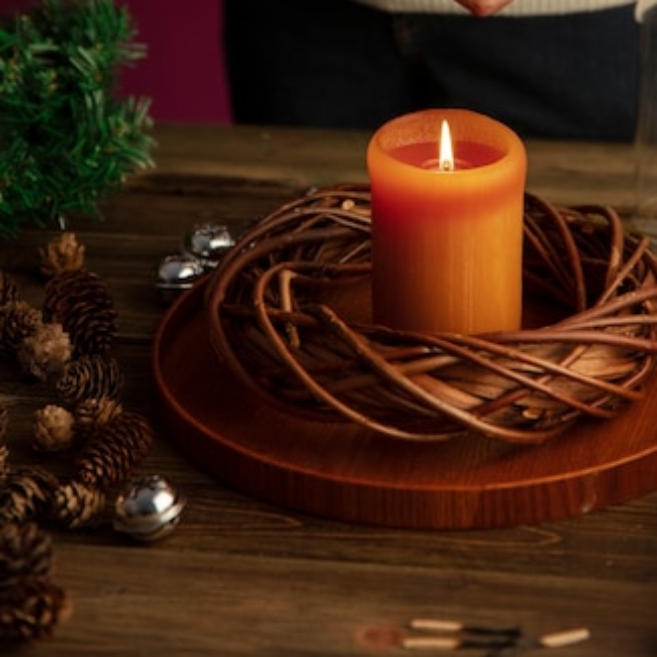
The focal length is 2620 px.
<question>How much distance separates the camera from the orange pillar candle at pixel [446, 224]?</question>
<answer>1.33 m.</answer>
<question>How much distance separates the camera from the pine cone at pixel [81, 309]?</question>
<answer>1.45 m.</answer>
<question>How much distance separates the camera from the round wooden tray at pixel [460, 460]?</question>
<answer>1.30 m.</answer>
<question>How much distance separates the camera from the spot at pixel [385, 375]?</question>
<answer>1.27 m.</answer>
